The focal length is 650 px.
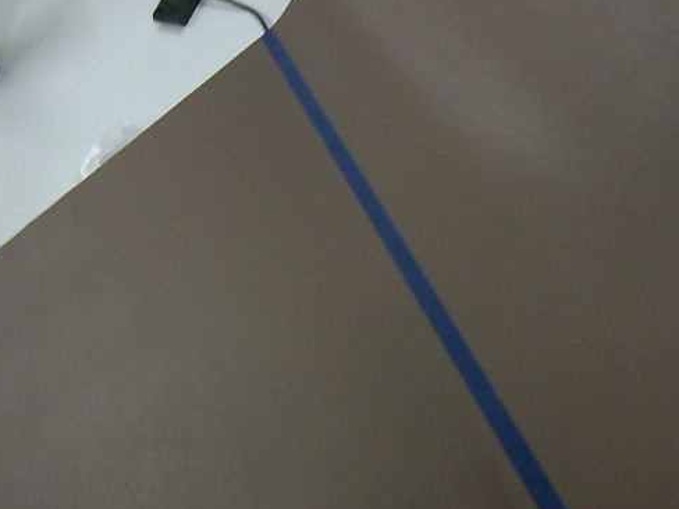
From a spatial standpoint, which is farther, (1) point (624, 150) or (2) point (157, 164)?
(2) point (157, 164)

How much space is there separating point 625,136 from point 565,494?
0.546 feet

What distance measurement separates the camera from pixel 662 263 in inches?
10.74

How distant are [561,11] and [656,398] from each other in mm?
210

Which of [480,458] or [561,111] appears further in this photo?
[561,111]

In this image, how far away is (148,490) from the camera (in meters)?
0.365

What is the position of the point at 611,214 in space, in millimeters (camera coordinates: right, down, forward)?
(125, -18, 292)

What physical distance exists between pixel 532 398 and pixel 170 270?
0.810ft

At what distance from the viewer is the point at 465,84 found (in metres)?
0.361

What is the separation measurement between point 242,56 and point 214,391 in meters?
0.237

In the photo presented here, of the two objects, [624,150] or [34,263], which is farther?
[34,263]

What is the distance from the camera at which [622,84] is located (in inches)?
12.32

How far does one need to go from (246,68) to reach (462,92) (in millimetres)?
169

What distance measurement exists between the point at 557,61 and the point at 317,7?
0.180m

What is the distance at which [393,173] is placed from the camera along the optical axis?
0.363 metres

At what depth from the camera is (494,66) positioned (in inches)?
13.97

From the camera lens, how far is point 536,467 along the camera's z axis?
0.879 ft

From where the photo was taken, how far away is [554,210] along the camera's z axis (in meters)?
0.307

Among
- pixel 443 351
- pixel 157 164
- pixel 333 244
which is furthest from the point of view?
pixel 157 164

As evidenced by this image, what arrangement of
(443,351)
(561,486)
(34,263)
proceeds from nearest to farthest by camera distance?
1. (561,486)
2. (443,351)
3. (34,263)

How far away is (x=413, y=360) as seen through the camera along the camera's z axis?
31.4 cm

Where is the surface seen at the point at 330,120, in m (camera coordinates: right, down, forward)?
(-0.005, -0.082, 0.401)

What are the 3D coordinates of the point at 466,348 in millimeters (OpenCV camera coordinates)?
(61, 45, 303)
